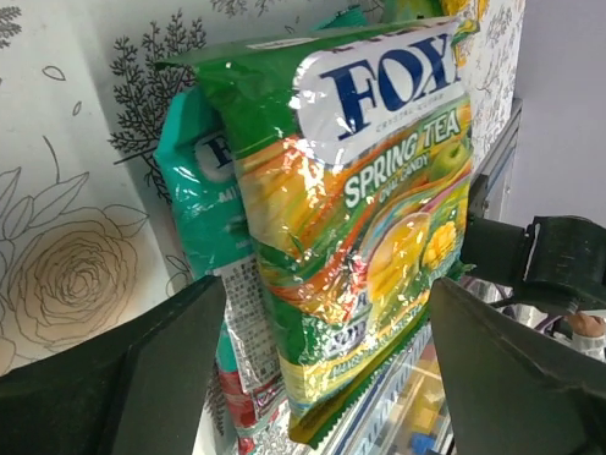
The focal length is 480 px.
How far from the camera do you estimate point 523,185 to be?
747 mm

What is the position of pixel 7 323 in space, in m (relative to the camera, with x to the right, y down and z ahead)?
(-0.073, 0.024, 0.122)

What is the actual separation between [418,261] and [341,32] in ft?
0.36

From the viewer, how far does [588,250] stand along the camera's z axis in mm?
399

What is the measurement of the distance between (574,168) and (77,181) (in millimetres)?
737

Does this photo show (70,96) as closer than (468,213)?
Yes

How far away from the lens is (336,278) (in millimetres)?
159

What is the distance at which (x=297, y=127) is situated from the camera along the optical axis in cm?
12.8

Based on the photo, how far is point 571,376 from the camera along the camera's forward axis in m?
0.07

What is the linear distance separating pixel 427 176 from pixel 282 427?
0.16m

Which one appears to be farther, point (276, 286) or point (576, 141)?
point (576, 141)

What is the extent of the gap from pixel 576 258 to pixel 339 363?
1.032ft

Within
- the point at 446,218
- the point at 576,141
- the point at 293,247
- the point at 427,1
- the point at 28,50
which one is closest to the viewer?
the point at 28,50

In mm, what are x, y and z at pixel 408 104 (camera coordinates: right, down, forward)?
(35, -41, 155)

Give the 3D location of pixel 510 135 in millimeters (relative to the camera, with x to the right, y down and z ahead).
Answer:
(291, -130, 646)

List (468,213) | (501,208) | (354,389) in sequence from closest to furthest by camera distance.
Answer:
(354,389) → (468,213) → (501,208)

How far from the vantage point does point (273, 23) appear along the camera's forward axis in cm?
17.9

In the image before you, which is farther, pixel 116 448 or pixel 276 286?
pixel 276 286

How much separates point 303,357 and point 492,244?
1.102 ft

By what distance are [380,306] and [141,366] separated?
123 millimetres

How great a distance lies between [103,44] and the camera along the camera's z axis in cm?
12.6

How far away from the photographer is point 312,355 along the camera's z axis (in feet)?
0.55

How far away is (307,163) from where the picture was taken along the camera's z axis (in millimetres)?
133
